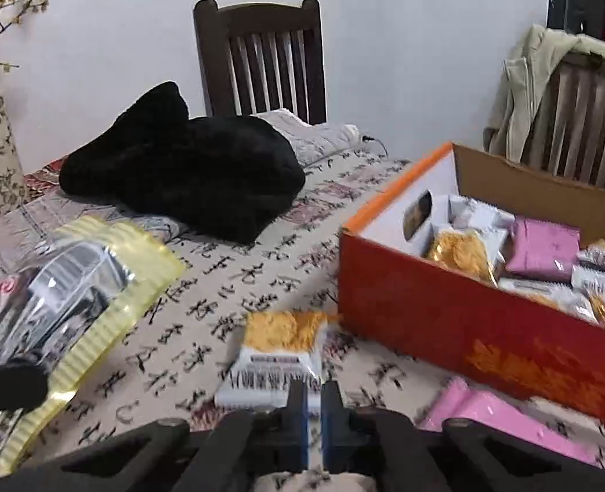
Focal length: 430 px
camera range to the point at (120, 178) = 40.1 cm
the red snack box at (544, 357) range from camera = 18.8 cm
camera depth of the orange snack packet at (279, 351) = 23.3 cm
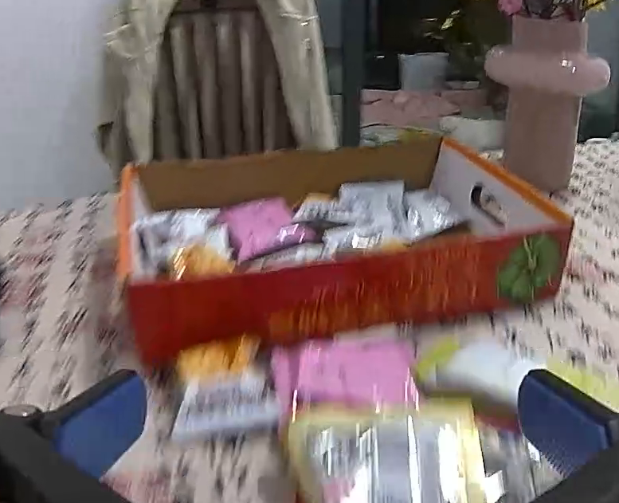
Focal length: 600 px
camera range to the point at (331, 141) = 144.7 cm
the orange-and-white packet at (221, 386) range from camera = 32.4 cm
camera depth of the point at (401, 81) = 376.4 cm
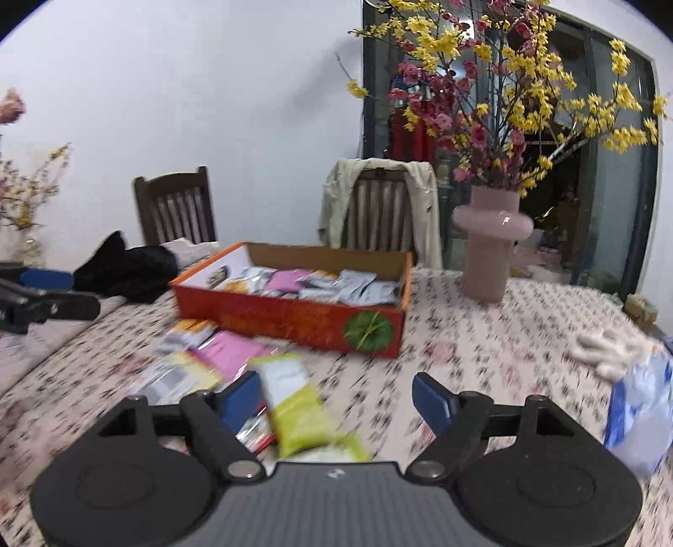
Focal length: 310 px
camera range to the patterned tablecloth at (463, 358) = 36.3 cm
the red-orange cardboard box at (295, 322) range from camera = 36.8 cm
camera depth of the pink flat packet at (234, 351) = 34.0 cm
